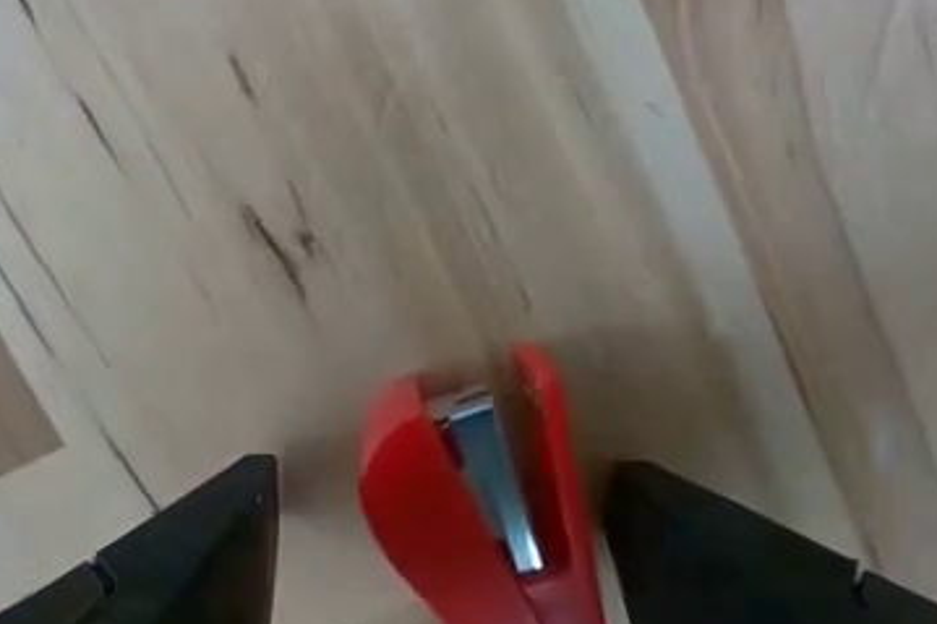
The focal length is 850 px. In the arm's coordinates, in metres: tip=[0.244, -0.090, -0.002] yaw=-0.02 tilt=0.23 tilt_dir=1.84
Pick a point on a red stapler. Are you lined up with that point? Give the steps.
Red stapler: at (486, 523)
Where the gripper would land: (452, 513)
Error right in the image ~ 0.003 m
Error up in the image ~ 0.003 m
Image right, in the arm's axes = (cos(yaw), sin(yaw)) = (cos(-0.02), sin(-0.02)) = (1.000, -0.020)
Image up, in the arm's axes = (-sin(yaw), cos(yaw)) = (0.020, 1.000)
Move = error right * image right + error up * image up = 0.003 * (1.000, -0.020) + 0.003 * (0.020, 1.000) = (0.003, 0.003) m
New position = tip + move = (0.244, -0.090) + (0.003, 0.003) = (0.247, -0.087) m
Distance to move = sqrt(0.003**2 + 0.003**2) = 0.004 m
Lined up (within 0.02 m)? 0.004 < 0.02, so yes
